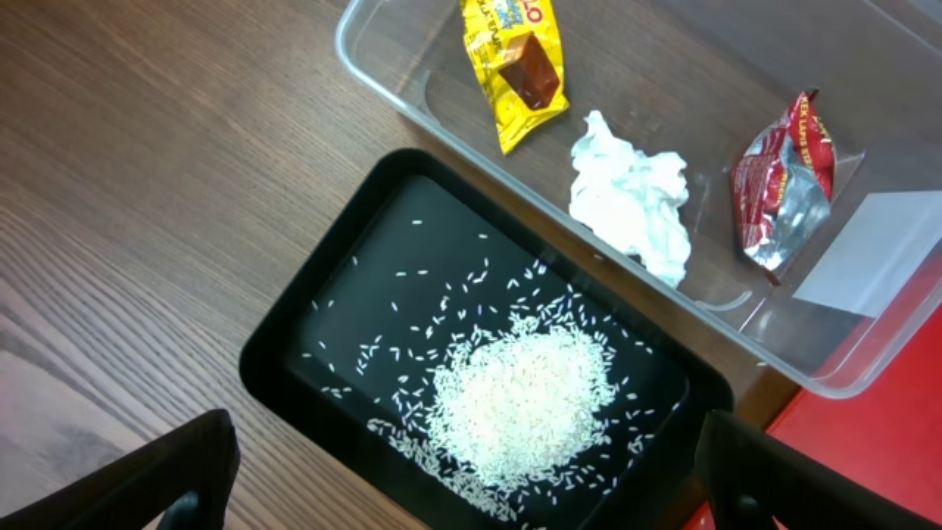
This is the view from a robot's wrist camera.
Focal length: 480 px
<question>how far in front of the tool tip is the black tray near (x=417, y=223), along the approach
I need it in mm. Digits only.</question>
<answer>239</answer>
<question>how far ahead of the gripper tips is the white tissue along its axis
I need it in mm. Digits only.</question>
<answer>217</answer>
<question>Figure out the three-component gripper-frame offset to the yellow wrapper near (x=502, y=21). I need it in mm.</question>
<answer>right: 17; up: 78; forward: 234</answer>
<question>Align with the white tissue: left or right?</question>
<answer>right</answer>
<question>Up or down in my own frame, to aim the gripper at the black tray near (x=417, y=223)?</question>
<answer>down</answer>
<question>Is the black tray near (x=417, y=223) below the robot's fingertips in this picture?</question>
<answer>no</answer>
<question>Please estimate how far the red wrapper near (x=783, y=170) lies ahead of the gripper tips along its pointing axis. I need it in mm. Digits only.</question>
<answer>204</answer>
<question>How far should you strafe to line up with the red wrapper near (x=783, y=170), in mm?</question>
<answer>right: 182</answer>
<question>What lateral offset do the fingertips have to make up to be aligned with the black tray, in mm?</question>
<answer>left: 38</answer>
